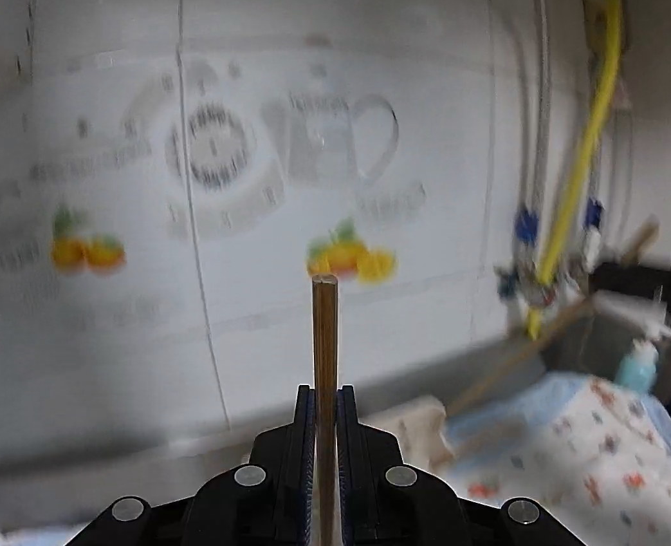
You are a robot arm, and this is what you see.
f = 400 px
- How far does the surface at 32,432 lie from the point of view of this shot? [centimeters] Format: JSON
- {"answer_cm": 29.6}
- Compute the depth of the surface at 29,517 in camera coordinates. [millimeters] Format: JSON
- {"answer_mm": 285}
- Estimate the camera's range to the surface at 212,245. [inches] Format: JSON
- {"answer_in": 13.0}
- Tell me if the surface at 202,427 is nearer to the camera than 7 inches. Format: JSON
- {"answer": false}
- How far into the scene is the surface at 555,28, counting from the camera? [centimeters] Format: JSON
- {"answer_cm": 41.1}
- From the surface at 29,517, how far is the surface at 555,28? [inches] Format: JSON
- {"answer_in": 35.8}
